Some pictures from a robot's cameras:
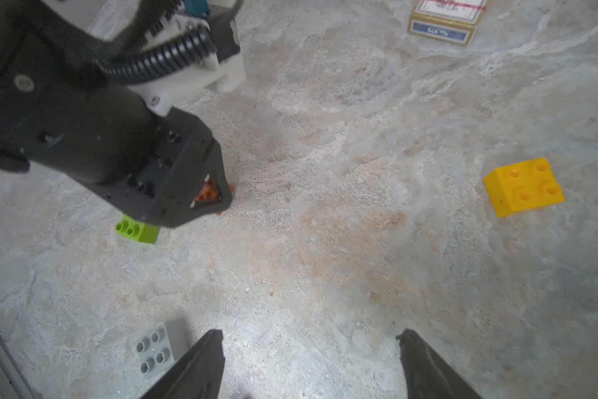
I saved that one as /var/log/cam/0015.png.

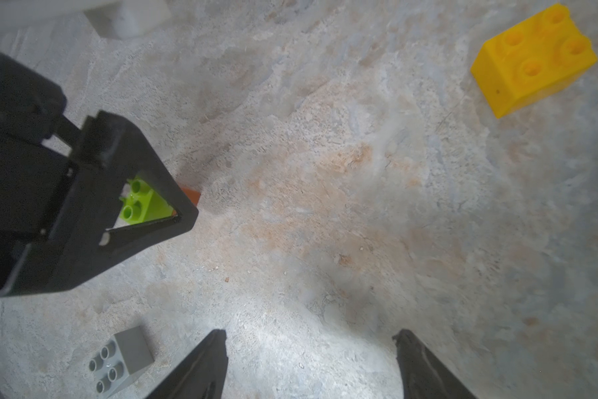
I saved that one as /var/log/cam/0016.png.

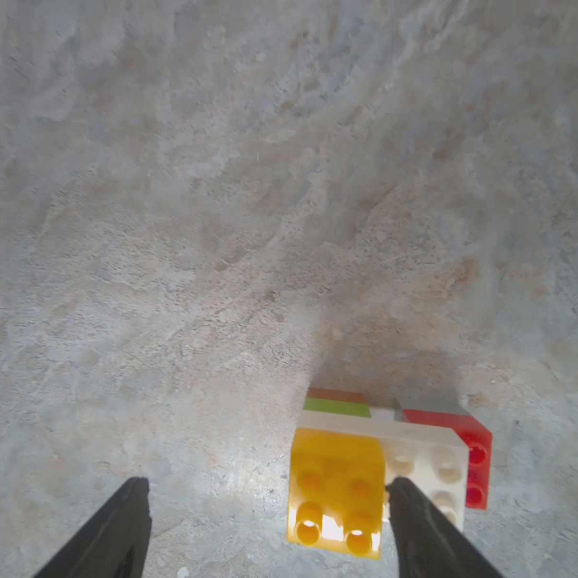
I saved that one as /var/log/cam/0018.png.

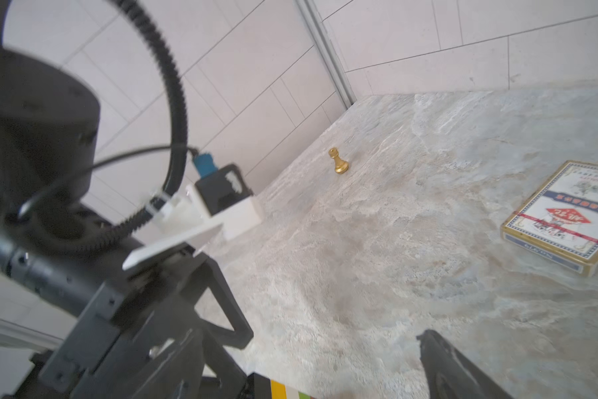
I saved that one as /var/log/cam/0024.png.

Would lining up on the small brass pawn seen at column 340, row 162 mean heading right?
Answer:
Yes.
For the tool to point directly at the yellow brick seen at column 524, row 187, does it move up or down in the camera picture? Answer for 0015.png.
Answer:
Up, in its own frame.
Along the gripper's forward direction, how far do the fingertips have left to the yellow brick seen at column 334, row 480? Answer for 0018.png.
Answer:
Approximately 16 mm.
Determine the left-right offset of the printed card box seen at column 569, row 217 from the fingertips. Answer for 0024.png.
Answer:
Close to 210 mm right.
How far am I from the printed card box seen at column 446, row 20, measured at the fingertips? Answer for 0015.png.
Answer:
270 mm.
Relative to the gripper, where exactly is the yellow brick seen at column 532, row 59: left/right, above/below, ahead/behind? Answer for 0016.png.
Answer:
101 mm right, 100 mm up and 59 mm forward in the hand's frame.
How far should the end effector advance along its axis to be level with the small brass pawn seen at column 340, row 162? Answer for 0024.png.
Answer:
Roughly 378 mm ahead of the tips.
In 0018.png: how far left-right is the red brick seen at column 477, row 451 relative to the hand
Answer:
It's 88 mm right.
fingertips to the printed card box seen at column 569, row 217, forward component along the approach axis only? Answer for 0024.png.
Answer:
Roughly 100 mm.
